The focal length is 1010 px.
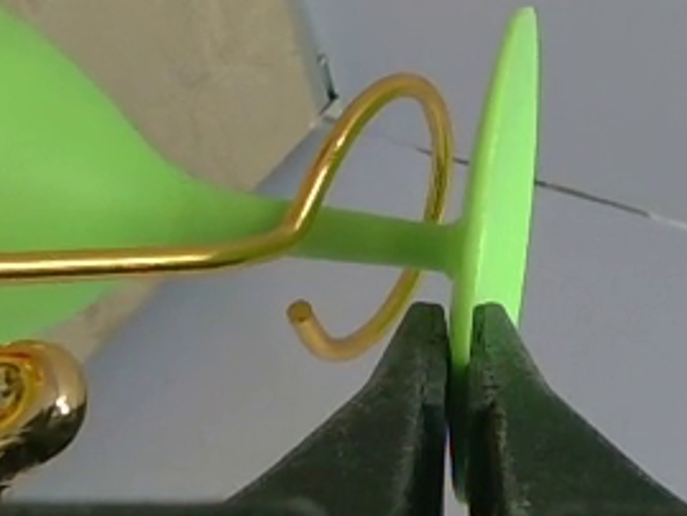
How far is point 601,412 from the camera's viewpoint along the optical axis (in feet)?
1.725

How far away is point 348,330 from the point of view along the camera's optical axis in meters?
0.594

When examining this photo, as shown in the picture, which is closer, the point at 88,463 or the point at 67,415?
the point at 67,415

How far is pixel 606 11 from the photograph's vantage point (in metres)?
0.528

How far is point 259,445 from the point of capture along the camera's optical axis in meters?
0.550

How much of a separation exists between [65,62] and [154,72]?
38.5 cm

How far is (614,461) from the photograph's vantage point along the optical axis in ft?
0.277

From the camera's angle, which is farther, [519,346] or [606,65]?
[606,65]

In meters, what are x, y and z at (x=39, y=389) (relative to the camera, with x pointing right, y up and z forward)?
(-0.022, -0.009, 0.076)

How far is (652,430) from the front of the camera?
1.679 feet

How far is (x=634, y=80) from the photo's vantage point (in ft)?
1.808

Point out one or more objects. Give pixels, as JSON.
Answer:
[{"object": "green wine glass", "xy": [14, 157]}]

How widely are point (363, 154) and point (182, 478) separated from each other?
265 millimetres

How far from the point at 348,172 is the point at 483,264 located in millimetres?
556

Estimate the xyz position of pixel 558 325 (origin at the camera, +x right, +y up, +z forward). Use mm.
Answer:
(124, -39, 571)

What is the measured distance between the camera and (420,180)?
0.677 meters

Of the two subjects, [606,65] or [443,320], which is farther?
[606,65]

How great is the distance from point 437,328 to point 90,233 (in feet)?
0.202
